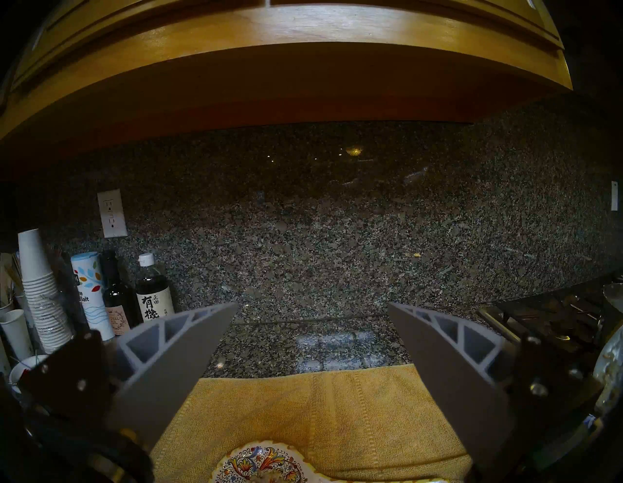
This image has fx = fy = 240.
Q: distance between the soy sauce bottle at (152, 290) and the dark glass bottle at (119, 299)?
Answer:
0.098 m
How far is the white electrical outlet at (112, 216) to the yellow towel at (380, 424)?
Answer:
0.674 m
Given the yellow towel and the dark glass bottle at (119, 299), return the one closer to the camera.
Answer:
The yellow towel
